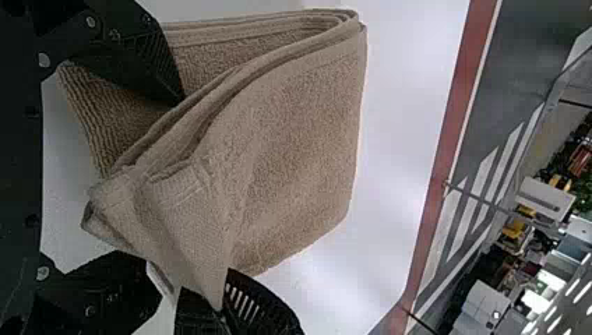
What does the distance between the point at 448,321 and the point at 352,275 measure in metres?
7.732

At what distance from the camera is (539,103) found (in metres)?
4.805

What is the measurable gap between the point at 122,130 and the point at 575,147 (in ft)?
33.985

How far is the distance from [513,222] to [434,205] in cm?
497.0

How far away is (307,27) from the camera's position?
21.8cm

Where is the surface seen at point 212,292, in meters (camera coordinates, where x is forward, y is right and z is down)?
(0.144, -0.040, 0.061)

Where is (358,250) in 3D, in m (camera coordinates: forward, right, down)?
(0.491, 0.101, 0.137)

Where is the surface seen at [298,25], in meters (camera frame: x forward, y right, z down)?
(0.214, 0.001, -0.100)

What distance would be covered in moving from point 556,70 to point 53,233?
6361 millimetres

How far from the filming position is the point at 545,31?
11.308ft

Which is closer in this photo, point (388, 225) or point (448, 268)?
point (388, 225)

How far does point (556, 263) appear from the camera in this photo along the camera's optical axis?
24.357 ft

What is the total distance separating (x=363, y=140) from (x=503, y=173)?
584.4 cm

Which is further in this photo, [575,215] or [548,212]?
[575,215]

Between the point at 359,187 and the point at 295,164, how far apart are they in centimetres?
20.0

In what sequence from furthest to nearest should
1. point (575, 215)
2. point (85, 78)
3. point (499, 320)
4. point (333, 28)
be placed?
point (575, 215) → point (499, 320) → point (333, 28) → point (85, 78)

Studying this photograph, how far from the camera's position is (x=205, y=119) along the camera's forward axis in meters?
0.145

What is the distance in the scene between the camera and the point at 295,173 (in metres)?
0.229

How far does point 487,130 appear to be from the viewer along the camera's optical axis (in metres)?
3.489

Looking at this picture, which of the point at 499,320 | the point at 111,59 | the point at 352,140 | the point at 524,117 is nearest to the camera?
the point at 111,59

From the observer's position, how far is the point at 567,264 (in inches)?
287.99

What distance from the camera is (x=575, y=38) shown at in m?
4.614

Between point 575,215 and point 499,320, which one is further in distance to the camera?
point 575,215
